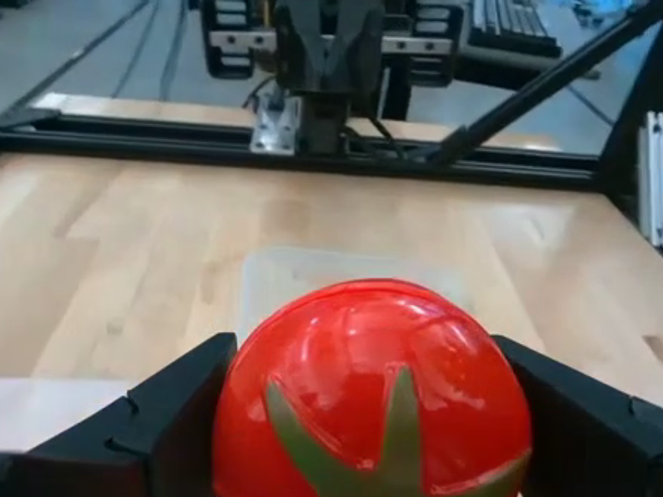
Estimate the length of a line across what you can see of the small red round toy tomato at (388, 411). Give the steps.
True span ~ 4.9 cm
Edge pixels: (218, 411), (527, 411)
Span in the image = 527 - 218 = 309 px
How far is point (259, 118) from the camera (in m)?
0.606
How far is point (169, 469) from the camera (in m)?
0.067
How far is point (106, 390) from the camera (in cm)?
29.4
